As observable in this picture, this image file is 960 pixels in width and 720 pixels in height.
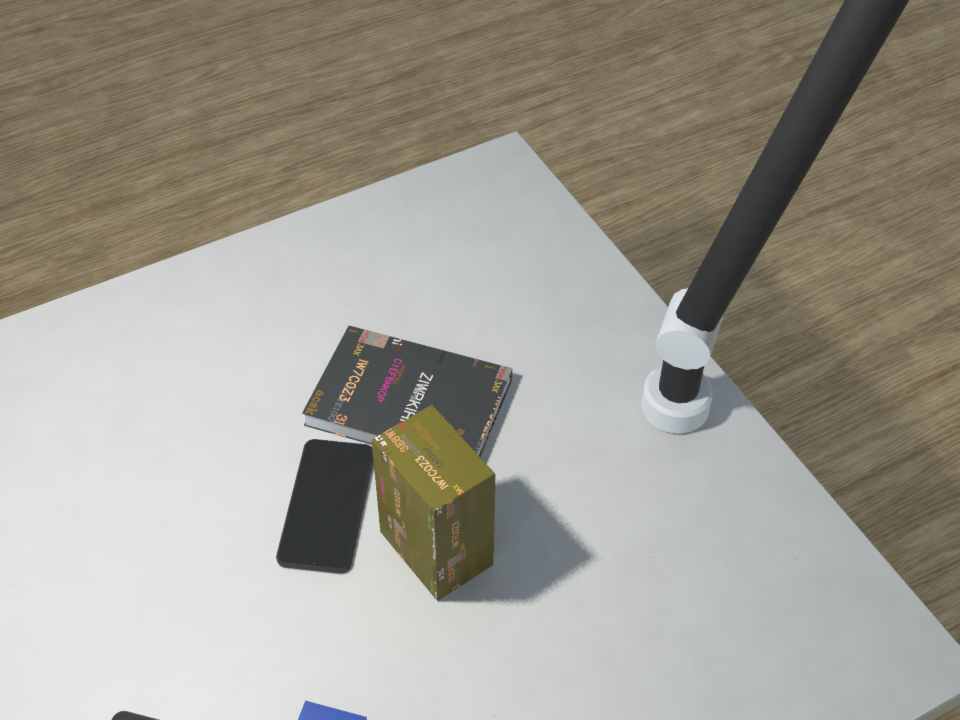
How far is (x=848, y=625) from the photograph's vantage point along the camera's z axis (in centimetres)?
125.7

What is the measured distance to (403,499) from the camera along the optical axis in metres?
1.21

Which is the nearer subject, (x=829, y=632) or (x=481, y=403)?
(x=829, y=632)

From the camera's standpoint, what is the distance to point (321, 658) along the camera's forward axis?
48.52 inches

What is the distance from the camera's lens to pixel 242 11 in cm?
297.8

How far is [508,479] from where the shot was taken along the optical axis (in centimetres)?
135.9

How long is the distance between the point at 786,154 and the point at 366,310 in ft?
1.84

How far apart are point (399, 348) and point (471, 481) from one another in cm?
30.2

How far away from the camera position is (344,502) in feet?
4.37

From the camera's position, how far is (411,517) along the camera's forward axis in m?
1.21

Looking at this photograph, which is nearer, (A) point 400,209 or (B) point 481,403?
(B) point 481,403

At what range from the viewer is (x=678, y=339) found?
1.29 metres

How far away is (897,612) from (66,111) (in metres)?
2.07

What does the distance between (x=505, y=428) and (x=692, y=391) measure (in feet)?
0.64

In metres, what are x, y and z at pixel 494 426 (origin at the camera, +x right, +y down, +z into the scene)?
(0.015, 0.069, 1.402)

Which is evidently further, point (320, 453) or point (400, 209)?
point (400, 209)

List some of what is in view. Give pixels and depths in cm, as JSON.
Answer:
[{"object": "book", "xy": [402, 386], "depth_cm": 140.7}]

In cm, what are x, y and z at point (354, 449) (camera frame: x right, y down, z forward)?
(-12.7, 9.0, 137.2)
